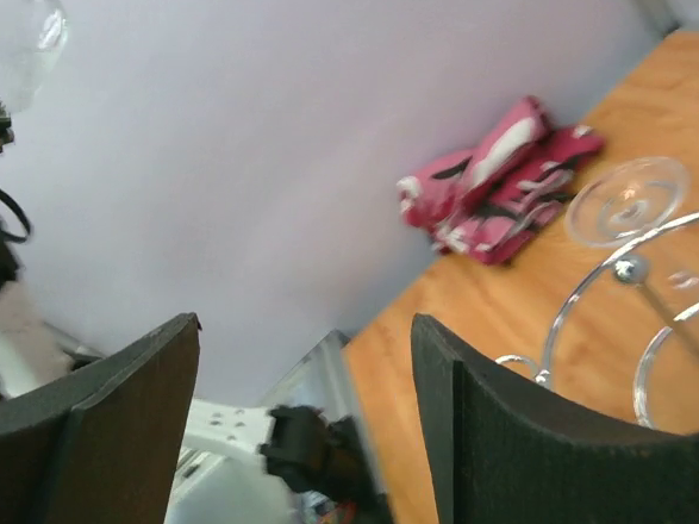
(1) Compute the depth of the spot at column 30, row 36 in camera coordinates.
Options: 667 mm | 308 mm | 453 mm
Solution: 308 mm
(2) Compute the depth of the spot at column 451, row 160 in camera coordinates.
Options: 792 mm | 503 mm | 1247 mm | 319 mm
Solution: 792 mm
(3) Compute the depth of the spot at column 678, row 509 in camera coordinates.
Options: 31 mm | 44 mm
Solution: 44 mm
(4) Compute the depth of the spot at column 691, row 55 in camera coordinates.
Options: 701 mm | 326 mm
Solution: 701 mm
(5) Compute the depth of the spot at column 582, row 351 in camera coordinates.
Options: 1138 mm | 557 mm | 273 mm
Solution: 557 mm
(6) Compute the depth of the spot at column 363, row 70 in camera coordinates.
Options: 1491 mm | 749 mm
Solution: 749 mm
